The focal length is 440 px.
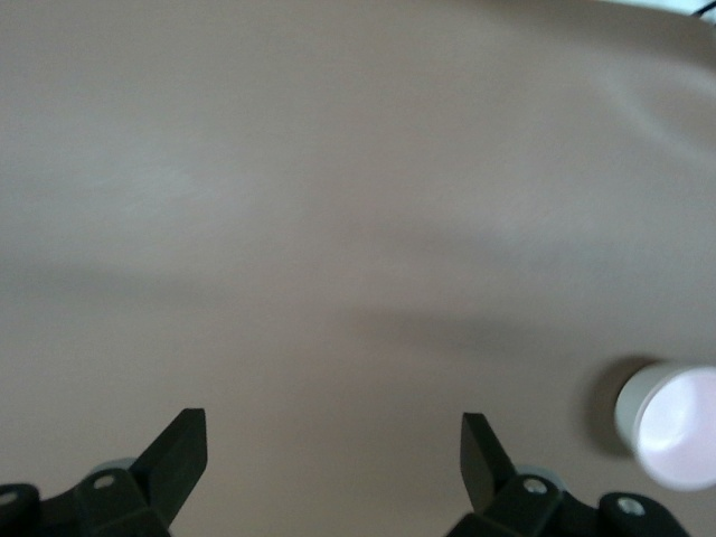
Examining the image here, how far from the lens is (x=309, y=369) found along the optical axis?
42.6cm

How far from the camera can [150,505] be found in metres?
0.11

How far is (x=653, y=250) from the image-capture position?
0.44 m

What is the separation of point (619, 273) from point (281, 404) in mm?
365

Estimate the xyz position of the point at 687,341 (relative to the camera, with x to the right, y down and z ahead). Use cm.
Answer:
(34.4, 7.2, 45.4)

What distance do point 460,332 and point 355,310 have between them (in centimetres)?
10.8

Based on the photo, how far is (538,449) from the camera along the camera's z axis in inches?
17.95

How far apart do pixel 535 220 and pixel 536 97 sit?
116 millimetres

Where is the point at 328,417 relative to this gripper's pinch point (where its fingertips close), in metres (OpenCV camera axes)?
(-0.023, 0.082, 0.269)

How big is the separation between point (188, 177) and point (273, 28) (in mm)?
153

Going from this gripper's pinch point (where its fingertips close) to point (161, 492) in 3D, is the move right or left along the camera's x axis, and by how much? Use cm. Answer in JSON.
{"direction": "left", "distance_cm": 4.4}

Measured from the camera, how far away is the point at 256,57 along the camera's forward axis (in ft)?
1.26

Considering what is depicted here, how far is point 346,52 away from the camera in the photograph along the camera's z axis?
0.39 m

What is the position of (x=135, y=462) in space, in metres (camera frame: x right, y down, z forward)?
(-0.061, 0.051, 0.116)

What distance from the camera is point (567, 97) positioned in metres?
0.41

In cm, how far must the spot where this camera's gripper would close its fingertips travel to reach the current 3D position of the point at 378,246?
26.8

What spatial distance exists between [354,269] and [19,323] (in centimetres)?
31.5

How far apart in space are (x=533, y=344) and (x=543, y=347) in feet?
0.04

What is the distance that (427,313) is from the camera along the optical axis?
42.8 centimetres

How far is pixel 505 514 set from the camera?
9.3cm

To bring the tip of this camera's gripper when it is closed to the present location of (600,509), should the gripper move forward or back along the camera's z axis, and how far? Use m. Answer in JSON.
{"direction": "back", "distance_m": 0.067}

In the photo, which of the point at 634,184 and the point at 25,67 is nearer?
the point at 25,67

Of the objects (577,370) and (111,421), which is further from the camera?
(577,370)

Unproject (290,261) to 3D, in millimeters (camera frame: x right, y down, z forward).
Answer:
(-67, -11, 411)
